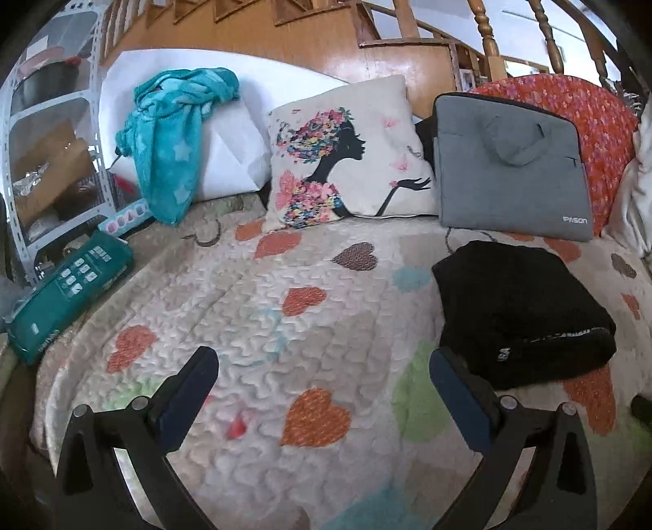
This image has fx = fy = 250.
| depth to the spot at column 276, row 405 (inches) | 7 |
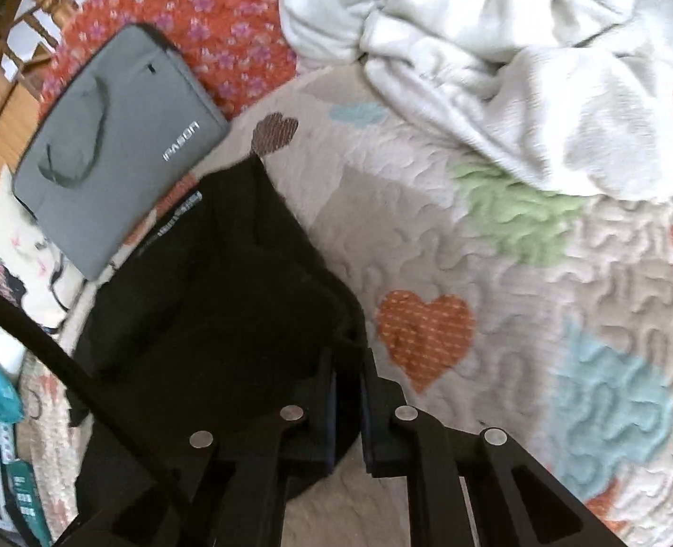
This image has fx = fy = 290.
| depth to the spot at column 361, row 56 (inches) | 12 |
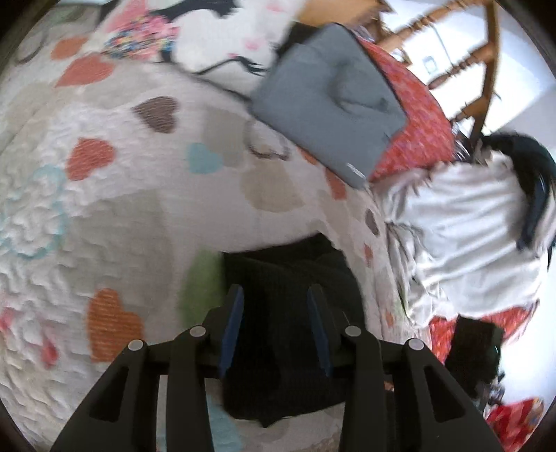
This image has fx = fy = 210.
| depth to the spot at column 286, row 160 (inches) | 15 |
